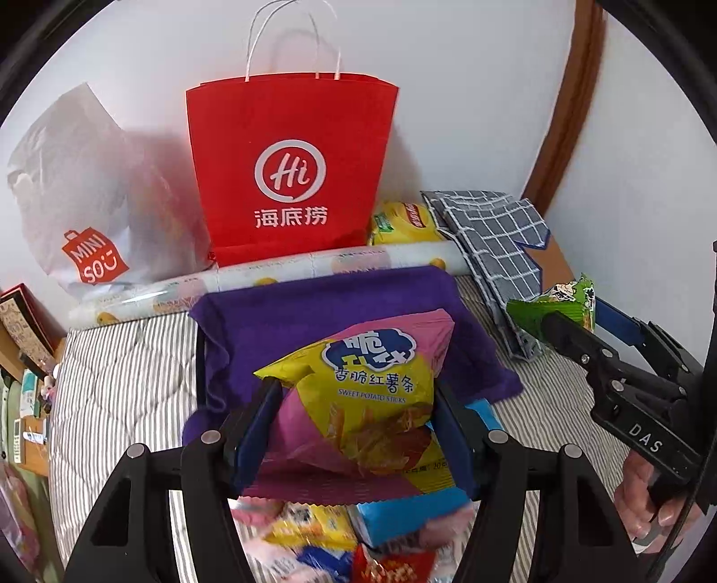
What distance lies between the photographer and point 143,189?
0.23m

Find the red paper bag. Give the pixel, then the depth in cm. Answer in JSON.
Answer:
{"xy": [291, 171], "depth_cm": 28.6}

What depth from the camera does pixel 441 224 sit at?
457mm

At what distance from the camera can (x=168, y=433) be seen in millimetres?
223

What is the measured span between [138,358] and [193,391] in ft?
0.33

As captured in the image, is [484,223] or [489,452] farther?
[484,223]

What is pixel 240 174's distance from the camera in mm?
270

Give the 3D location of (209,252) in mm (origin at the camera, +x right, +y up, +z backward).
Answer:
(-228, 92, -384)

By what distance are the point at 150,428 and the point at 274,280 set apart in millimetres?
236

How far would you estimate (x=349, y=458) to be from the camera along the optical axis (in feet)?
0.30

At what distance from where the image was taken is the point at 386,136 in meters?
0.27

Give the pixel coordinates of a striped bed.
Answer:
[117, 386]

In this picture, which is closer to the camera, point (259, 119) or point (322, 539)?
point (322, 539)

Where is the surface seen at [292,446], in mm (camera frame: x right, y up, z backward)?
(-22, -49, -89)

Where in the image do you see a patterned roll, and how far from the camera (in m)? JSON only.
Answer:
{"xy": [269, 278], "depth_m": 0.328}

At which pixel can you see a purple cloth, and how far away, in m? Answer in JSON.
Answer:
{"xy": [314, 314], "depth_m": 0.343}

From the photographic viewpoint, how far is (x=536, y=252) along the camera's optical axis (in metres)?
0.44

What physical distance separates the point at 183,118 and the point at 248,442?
414 millimetres

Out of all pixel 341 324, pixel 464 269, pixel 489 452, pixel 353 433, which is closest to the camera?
pixel 489 452

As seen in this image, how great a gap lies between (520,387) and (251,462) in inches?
13.74

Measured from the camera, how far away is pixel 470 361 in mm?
315
